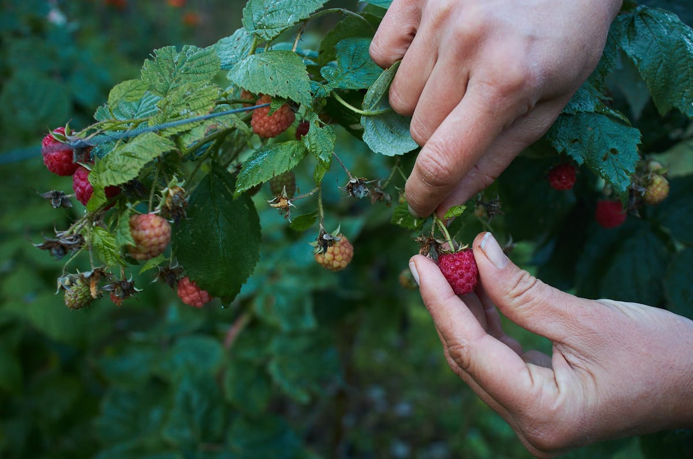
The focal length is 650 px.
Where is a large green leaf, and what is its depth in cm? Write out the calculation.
Location: (218, 236)
Endpoints: (218, 169), (220, 296)
Apparent size = √((220 − 218)² + (296 − 169)²) = 127 px
Real size ≈ 6.4 cm
Depth = focal length × real size / apparent size = 650 × 6.4 / 127 = 32.8 cm
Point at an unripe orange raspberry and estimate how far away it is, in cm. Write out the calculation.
Location: (148, 236)
Endpoints: (142, 259), (153, 214)
Apparent size = √((153 − 142)² + (259 − 214)²) = 46 px
Real size ≈ 2.0 cm
Depth = focal length × real size / apparent size = 650 × 2.0 / 46 = 28.3 cm
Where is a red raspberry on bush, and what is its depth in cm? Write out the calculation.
Location: (86, 187)
Endpoints: (72, 180), (115, 195)
Apparent size = √((115 − 72)² + (195 − 180)²) = 46 px
Real size ≈ 2.1 cm
Depth = focal length × real size / apparent size = 650 × 2.1 / 46 = 29.7 cm
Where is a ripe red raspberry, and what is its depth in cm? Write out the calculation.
Location: (58, 155)
Endpoints: (48, 134), (67, 174)
Apparent size = √((67 − 48)² + (174 − 134)²) = 44 px
Real size ≈ 2.0 cm
Depth = focal length × real size / apparent size = 650 × 2.0 / 44 = 29.5 cm
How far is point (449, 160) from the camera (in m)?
0.281
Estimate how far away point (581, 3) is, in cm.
27.9
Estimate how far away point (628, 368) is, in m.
0.295
